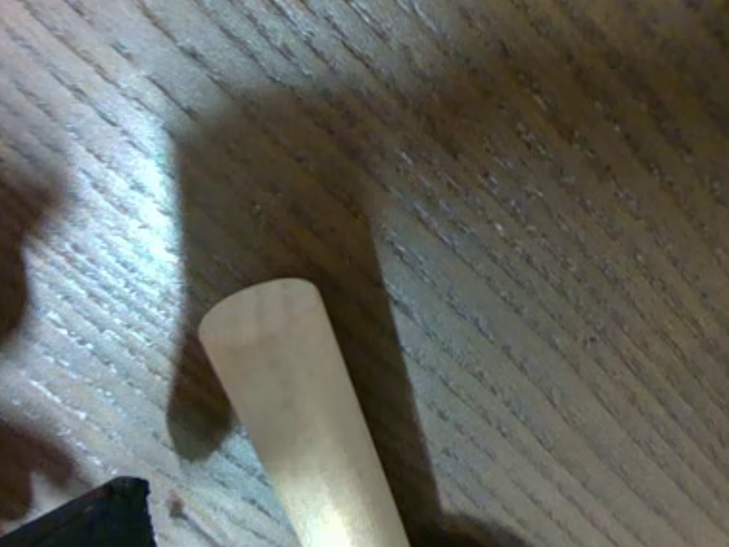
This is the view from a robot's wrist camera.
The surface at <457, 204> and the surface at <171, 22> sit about 3.9 cm from each other.
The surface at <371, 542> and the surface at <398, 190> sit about 5.1 cm from each other.
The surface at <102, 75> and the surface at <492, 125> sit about 4.7 cm from each other.
